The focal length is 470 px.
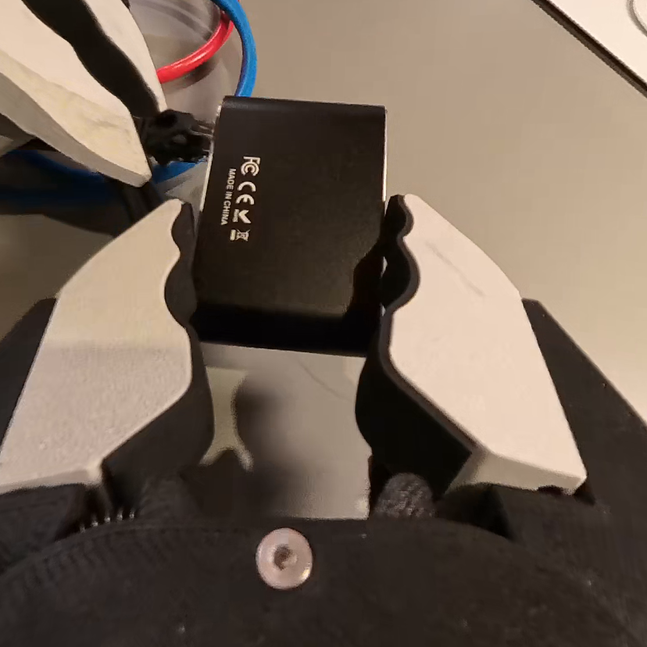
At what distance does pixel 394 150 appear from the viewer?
22.8 centimetres

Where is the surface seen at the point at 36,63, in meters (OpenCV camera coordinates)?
(-0.076, -0.069, 0.108)

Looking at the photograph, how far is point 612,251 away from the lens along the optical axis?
0.23 m

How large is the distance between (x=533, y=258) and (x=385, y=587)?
20.2 centimetres

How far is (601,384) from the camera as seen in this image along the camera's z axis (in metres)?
0.08

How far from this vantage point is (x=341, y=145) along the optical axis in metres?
0.13

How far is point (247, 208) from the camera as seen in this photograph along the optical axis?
12.4 centimetres

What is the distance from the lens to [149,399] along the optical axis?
7.3 centimetres

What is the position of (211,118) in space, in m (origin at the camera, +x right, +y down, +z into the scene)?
(-0.055, -0.101, 0.211)

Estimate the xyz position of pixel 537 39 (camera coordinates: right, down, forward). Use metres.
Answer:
(0.141, -0.188, 0.286)

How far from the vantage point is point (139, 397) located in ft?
0.24

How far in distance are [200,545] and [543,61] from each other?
13.07 inches

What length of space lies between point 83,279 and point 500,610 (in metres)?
0.09

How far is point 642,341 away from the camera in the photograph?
22.1 centimetres

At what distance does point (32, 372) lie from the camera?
76mm
